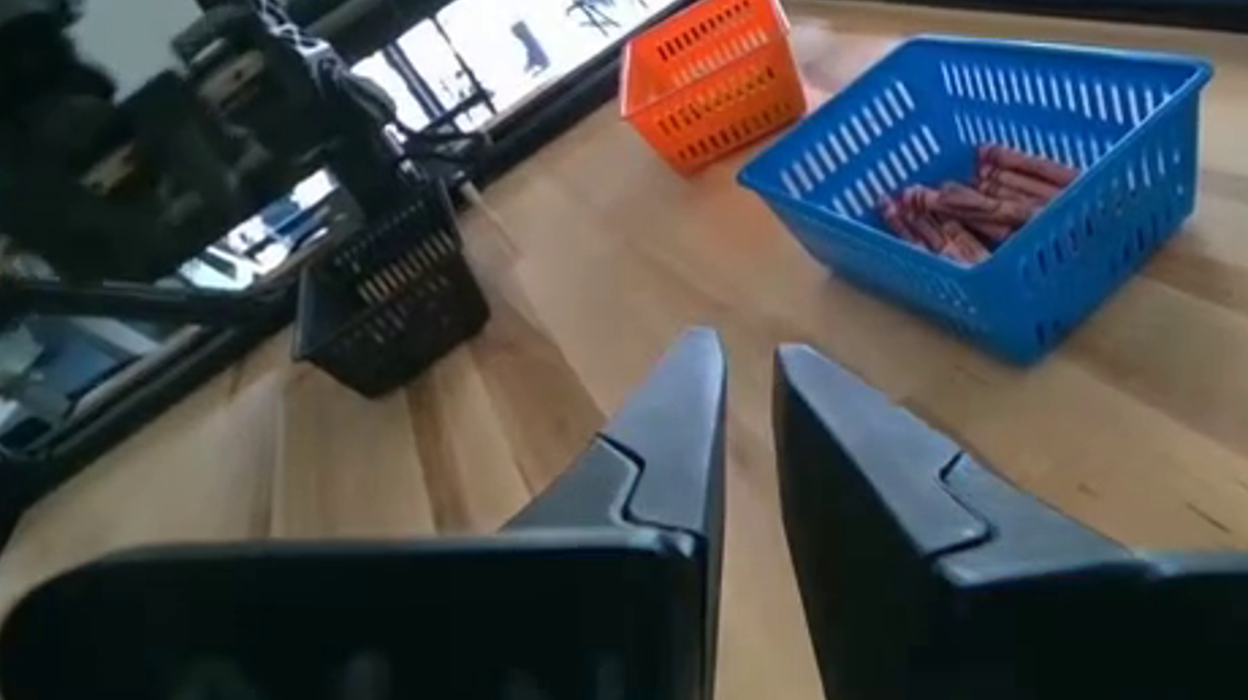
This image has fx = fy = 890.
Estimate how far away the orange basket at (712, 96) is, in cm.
51.7
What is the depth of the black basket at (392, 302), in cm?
48.1
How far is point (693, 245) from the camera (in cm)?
47.7
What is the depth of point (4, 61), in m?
0.361
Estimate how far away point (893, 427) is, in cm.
8.0
